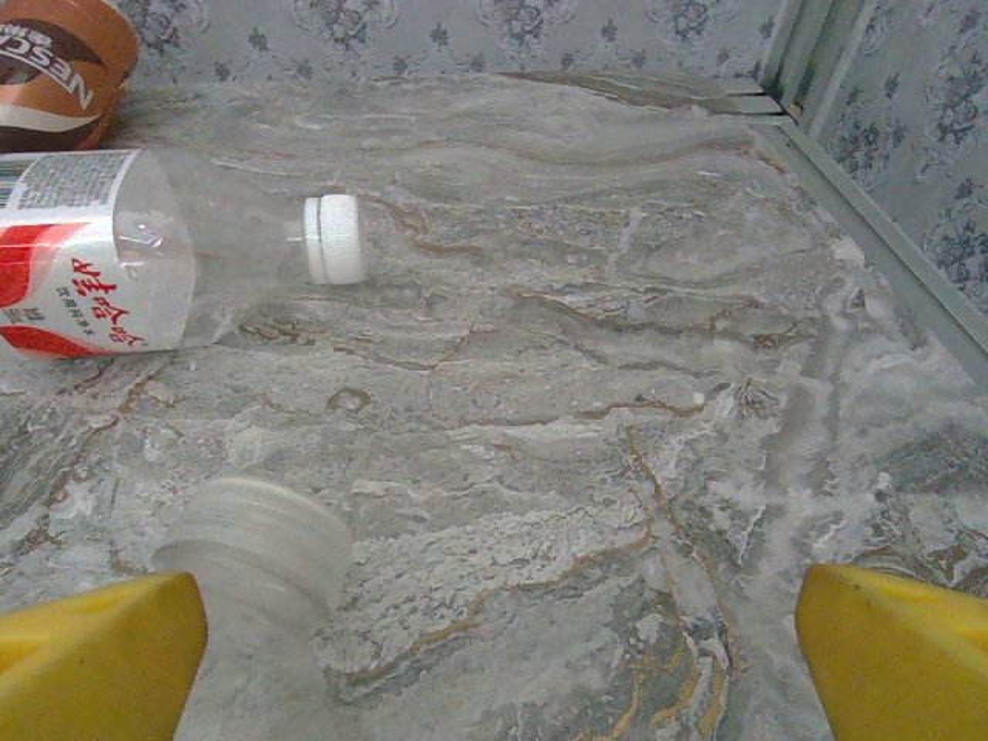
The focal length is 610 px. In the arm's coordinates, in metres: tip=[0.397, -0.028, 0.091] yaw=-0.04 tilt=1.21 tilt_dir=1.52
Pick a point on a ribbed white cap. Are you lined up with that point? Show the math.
Ribbed white cap: at (332, 240)
Where the gripper would land if lowered vertically: (496, 723)
Error right in the image ≈ -0.056 m
Error up in the image ≈ 0.138 m
Image right, in the arm's axes = (cos(yaw), sin(yaw)) = (cos(-0.04), sin(-0.04)) = (0.999, -0.040)
Image up, in the arm's axes = (-sin(yaw), cos(yaw)) = (0.040, 0.999)
Move = error right × image right + error up × image up = -0.056 × (0.999, -0.040) + 0.138 × (0.040, 0.999) = (-0.050, 0.140) m
Target = tip + move = (0.397, -0.028) + (-0.050, 0.140) = (0.347, 0.112) m
Distance to move = √((-0.050)² + 0.140²) = 0.149 m
Lined up (within 0.02 m)? 0.149 ≥ 0.02, so no
